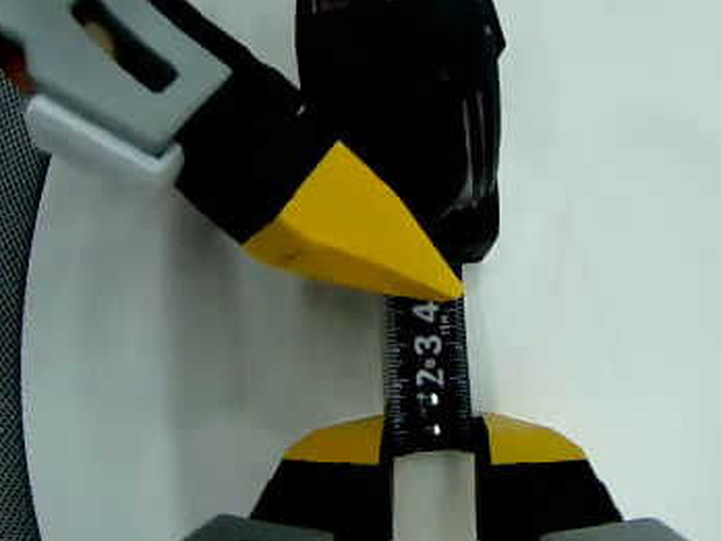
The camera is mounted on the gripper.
Question: What depth does the camera see the surface at (690,326) at? (in centimeters)
Answer: around 11.6 centimetres

Question: Given the surface at (521,15) and the surface at (585,287), return the one farther from the camera.
Answer: the surface at (521,15)

Question: Between the surface at (693,110) and the surface at (693,436), which is at greater depth?
Answer: the surface at (693,110)

Question: Give me the depth of the surface at (709,195). (in centimeters)
Answer: around 12.4 centimetres

